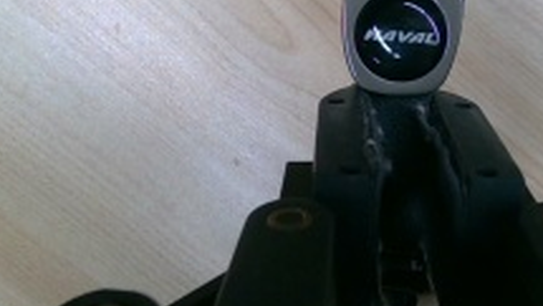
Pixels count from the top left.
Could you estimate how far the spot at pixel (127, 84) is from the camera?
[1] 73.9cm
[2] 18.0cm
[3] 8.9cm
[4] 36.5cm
2
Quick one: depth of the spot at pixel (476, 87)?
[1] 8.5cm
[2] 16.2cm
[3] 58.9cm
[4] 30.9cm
2
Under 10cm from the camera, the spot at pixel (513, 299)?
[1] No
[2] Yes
2
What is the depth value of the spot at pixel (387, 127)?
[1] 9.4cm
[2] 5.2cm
1
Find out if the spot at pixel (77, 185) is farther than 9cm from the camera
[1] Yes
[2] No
1
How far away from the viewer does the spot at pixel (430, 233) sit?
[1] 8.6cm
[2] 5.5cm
1
